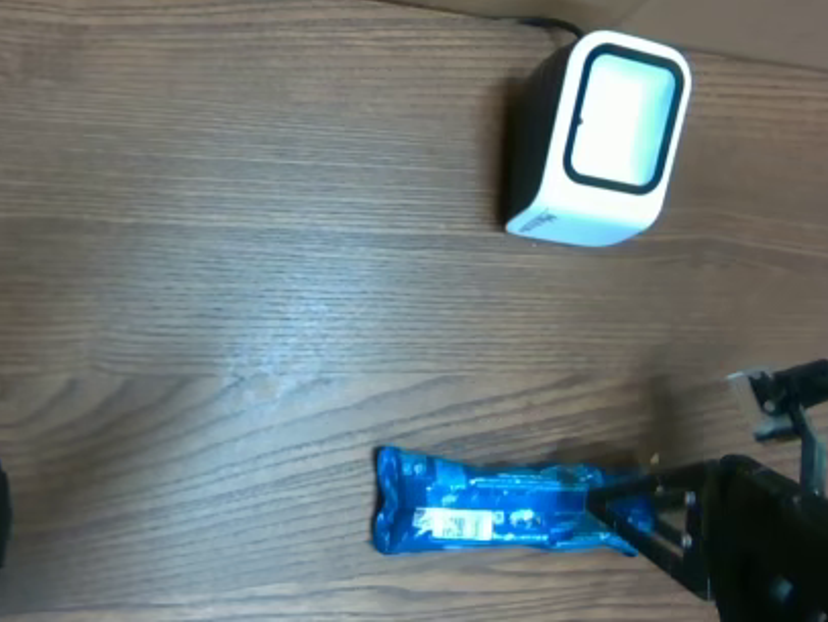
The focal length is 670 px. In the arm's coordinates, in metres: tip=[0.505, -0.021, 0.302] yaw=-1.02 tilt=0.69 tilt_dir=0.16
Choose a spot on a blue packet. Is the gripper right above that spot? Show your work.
Blue packet: pixel (455, 506)
Going straight down, the gripper lands at: (188, 402)
Gap right in the image: about 0.160 m
Gap up in the image: about -0.062 m
Image right, in the arm's axes = (cos(yaw), sin(yaw)) = (cos(-1.02), sin(-1.02)) = (0.523, -0.852)
Image up, in the arm's axes = (-sin(yaw), cos(yaw)) = (0.852, 0.523)
Move = gap right * image right + gap up * image up = 0.160 * (0.523, -0.852) + (-0.062) * (0.852, 0.523) = (0.031, -0.169) m
Target = tip + move = (0.505, -0.021) + (0.031, -0.169) = (0.536, -0.190) m
Distance to move = sqrt(0.031^2 + (-0.169)^2) = 0.172 m
Lined up (within 0.02 m)? 0.172 >= 0.02, so no
